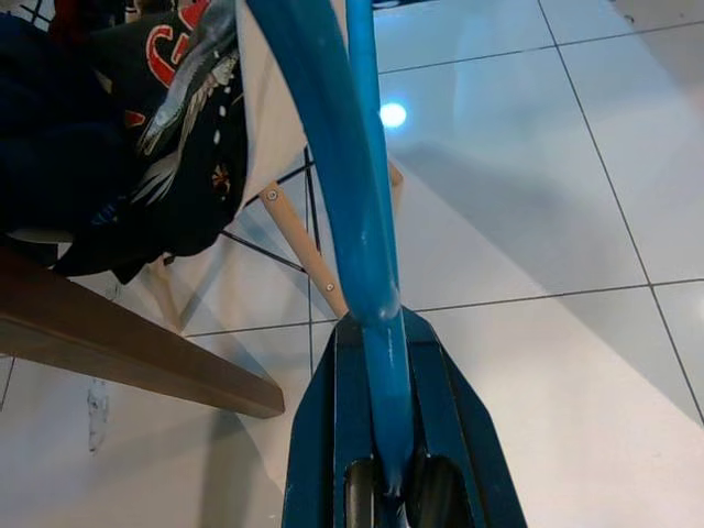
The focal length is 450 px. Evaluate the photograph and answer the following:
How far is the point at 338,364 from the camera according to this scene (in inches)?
3.16

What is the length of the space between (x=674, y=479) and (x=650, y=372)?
148 millimetres

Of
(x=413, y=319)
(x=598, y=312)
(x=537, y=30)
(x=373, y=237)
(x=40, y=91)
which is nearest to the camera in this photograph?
(x=373, y=237)

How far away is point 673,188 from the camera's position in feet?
2.700

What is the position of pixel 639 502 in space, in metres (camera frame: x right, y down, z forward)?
(0.406, 0.342, 0.618)

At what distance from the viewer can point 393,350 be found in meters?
0.070

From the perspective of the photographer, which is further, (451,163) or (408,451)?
(451,163)

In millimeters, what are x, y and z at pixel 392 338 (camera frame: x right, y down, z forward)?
(7, 13, 70)

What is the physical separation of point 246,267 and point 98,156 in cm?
61.4

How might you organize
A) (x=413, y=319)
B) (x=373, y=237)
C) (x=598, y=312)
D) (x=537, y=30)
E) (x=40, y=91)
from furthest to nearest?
(x=537, y=30), (x=598, y=312), (x=40, y=91), (x=413, y=319), (x=373, y=237)

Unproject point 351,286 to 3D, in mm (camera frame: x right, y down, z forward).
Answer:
(0, 4, 65)

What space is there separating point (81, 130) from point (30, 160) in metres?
0.041

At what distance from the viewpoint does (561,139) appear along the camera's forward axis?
0.906 m

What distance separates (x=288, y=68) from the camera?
5.4 centimetres

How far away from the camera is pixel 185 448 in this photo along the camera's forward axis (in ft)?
2.580

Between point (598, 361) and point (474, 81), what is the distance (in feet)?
2.151

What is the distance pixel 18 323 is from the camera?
264 millimetres

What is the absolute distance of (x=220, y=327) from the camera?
868mm

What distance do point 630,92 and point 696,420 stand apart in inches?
25.51

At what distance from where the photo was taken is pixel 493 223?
856 millimetres

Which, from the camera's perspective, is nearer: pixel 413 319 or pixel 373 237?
pixel 373 237

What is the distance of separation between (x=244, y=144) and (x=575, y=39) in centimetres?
101.0

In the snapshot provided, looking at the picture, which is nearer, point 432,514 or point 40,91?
point 432,514
